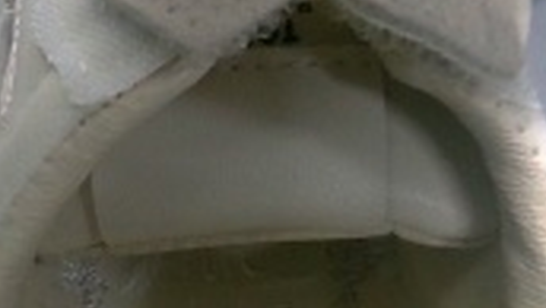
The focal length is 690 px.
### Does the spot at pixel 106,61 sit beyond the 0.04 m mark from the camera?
yes

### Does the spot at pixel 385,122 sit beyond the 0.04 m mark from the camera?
yes

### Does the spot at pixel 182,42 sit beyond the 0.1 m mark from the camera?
no

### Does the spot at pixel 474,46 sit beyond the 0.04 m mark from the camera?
yes

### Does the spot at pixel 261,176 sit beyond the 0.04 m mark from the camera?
yes

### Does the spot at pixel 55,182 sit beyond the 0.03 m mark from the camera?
yes

